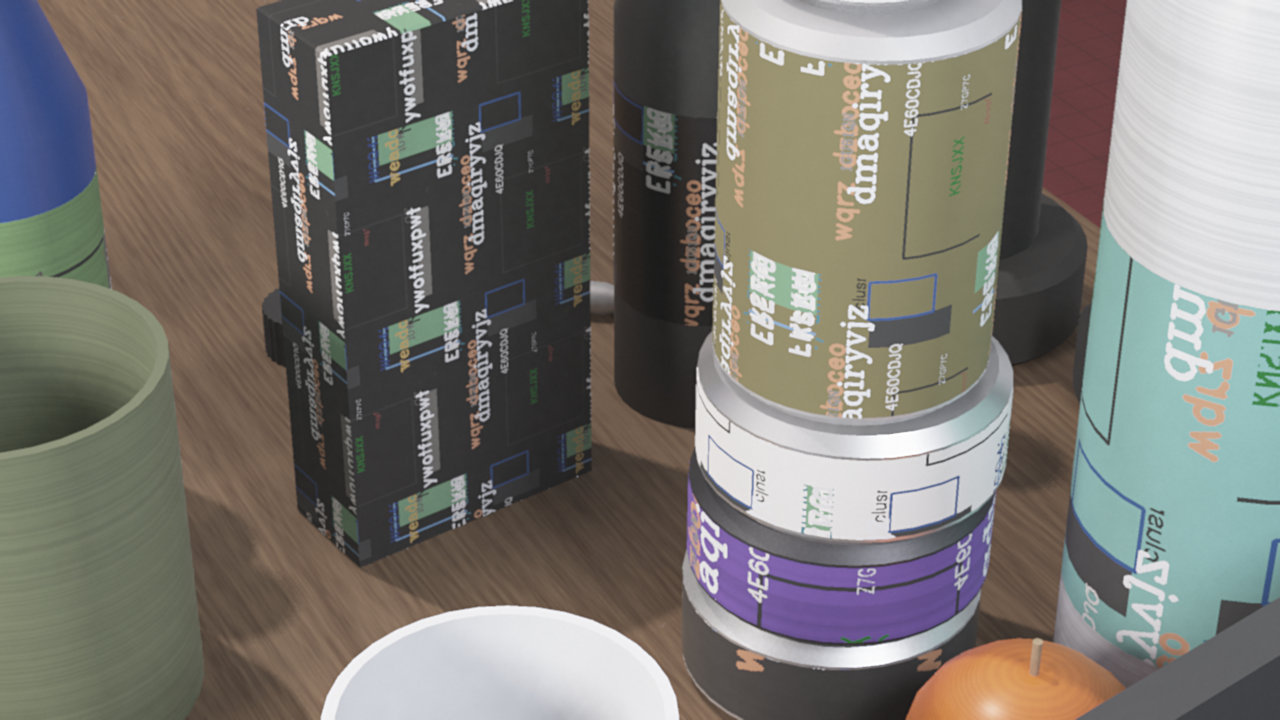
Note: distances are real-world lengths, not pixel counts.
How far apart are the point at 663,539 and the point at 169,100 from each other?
1.174 ft

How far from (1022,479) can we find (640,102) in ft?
0.567

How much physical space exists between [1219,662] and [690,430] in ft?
1.022

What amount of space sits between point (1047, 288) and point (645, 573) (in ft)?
0.597

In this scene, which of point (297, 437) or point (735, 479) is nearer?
point (735, 479)

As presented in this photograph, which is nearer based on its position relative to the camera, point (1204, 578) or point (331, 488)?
point (1204, 578)

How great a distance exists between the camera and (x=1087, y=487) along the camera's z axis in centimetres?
68.8

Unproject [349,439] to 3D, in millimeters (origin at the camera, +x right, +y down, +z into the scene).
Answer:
(-86, 23, 762)

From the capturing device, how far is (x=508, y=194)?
2.480ft

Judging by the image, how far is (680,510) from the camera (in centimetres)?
81.4

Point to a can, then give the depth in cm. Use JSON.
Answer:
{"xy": [860, 203], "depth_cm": 62.7}

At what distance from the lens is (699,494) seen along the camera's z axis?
2.317 ft

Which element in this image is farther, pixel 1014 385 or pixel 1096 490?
pixel 1014 385

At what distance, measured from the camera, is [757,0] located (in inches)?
24.59

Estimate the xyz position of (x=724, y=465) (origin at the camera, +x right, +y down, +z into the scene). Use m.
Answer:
(0.022, 0.028, 0.686)

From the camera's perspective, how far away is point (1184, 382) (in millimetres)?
641

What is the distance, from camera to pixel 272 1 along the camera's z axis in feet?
3.712

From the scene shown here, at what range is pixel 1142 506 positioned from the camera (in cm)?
66.7
